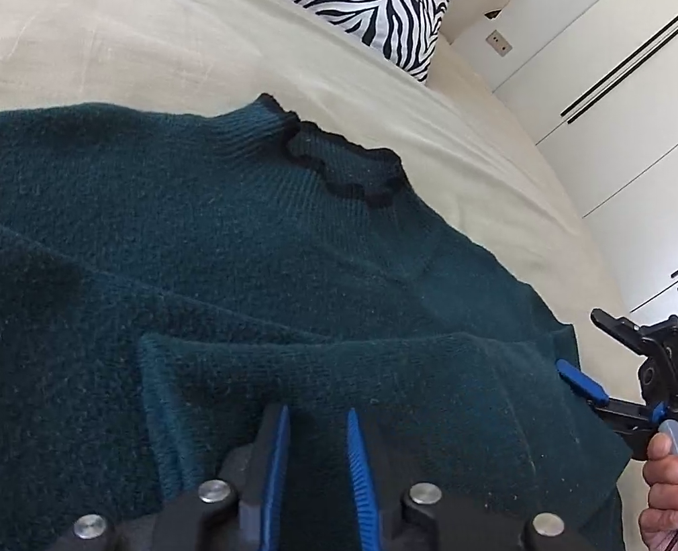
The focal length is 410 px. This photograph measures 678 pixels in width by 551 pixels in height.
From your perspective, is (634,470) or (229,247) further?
(634,470)

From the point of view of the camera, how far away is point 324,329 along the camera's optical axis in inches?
6.14

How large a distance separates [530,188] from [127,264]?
2.055 ft

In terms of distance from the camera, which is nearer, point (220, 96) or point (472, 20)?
point (220, 96)

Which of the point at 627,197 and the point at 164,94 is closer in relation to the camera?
the point at 164,94

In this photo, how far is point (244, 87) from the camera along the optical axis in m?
0.22

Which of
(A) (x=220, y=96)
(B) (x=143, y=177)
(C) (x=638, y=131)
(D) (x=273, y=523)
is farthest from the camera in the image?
(C) (x=638, y=131)

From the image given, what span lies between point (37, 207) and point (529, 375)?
243mm

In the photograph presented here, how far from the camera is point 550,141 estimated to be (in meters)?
1.83

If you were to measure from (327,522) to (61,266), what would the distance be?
0.11 meters

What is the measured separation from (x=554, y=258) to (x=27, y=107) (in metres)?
0.53

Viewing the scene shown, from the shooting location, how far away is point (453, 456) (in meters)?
0.14

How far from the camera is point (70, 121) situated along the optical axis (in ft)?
0.39

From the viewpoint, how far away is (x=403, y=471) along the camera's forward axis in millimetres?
80

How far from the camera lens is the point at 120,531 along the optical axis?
0.189 ft

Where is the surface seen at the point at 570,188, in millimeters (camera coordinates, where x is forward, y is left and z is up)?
(1724, -1110, 434)

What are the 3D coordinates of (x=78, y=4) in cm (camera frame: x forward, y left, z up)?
(17.3, 15.3, 17.1)

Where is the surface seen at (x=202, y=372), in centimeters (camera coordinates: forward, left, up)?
(10.4, 3.7, -2.6)

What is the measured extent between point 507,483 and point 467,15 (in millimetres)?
2028

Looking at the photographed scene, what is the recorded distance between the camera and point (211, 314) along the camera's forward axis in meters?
0.12

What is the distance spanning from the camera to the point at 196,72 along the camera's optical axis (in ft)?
0.65

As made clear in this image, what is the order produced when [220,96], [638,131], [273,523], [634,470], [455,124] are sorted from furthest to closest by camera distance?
1. [638,131]
2. [455,124]
3. [634,470]
4. [220,96]
5. [273,523]

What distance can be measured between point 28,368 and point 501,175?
532 mm
